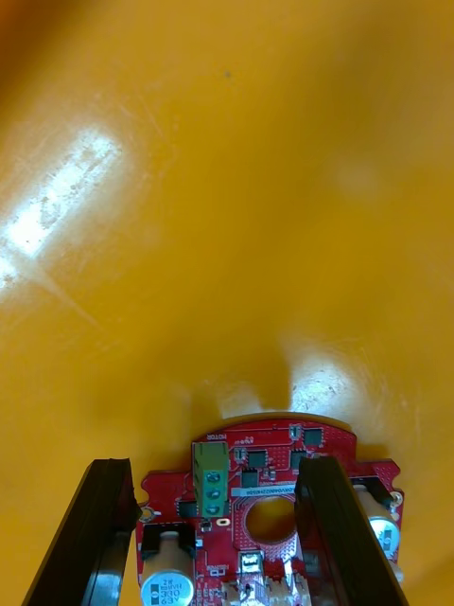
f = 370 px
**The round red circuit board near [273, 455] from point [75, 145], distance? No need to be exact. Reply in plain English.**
approx 4in

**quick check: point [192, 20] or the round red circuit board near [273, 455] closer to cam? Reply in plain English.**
Point [192, 20].

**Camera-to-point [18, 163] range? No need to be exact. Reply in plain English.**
About 4in from the camera.

